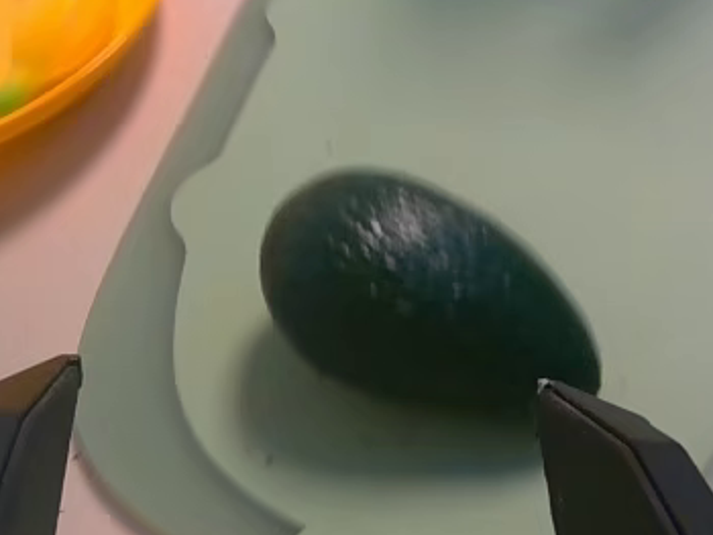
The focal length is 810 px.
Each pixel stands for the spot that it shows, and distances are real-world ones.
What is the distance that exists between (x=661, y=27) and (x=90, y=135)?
0.207 metres

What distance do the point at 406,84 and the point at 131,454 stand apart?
0.161 meters

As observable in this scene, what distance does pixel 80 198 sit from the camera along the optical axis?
0.962 feet

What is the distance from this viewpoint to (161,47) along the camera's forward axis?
1.091 ft

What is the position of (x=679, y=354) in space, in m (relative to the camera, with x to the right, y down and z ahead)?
(0.084, 0.024, 0.226)

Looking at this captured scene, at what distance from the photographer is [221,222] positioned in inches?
10.80

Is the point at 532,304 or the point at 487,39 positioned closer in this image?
the point at 532,304

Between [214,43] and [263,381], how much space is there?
0.158 meters

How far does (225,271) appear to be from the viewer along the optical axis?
0.261m

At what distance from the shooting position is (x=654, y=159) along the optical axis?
267mm

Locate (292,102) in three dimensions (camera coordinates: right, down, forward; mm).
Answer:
(-24, -60, 303)

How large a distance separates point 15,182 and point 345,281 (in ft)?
0.581

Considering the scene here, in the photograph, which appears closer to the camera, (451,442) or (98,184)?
(451,442)

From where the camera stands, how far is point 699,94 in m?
0.279

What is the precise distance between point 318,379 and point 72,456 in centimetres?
8.0

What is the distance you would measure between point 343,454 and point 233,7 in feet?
0.675

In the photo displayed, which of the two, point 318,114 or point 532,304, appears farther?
point 318,114

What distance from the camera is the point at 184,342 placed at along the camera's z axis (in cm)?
24.7

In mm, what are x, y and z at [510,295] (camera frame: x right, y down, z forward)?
(33, 7, 186)

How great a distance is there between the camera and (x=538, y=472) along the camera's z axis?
0.683ft

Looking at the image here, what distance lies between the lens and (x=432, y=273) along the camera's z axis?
0.184 m
